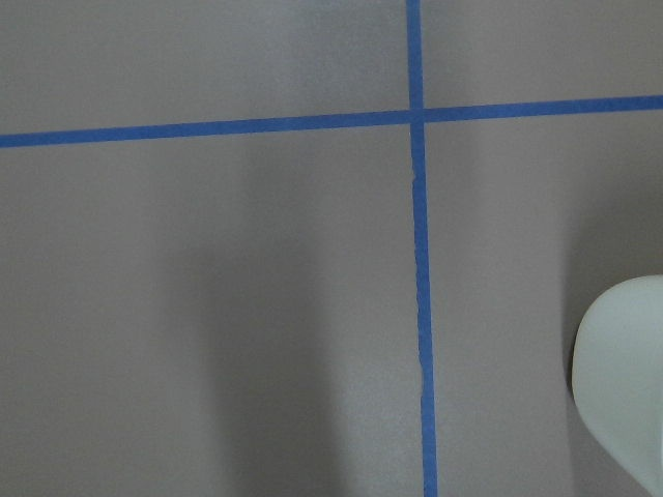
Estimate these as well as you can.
The spot at (322, 278) and the spot at (624, 388) differ in depth, and the closer of them is the spot at (624, 388).
The camera is separated from the spot at (555, 392) by 34.5 cm.
Judging by eye, the spot at (373, 93) is 35.0 cm from the camera.
Along the camera's viewing axis, the spot at (34, 256) is 36.9 cm out.
The actual distance between the spot at (397, 411) and the spot at (322, 278) is close to 11.2 cm.
